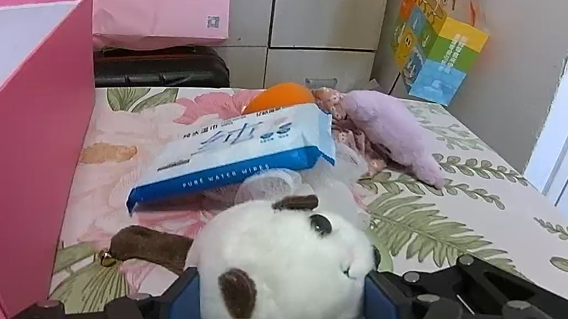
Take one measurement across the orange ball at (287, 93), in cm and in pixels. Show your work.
True size ≈ 4.4 cm
Edge pixels: (250, 101), (309, 90)
Apparent size = √((309 − 250)² + (101 − 90)²) = 60 px
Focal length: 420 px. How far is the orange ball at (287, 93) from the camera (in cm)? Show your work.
Depth = focal length × true size ÷ apparent size = 420 × 4.4 ÷ 60 = 30.8 cm
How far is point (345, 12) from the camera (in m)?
1.083
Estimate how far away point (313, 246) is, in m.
0.142
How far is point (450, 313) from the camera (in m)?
0.093
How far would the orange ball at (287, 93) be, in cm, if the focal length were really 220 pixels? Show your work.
Depth = focal length × true size ÷ apparent size = 220 × 4.4 ÷ 60 = 16.1 cm
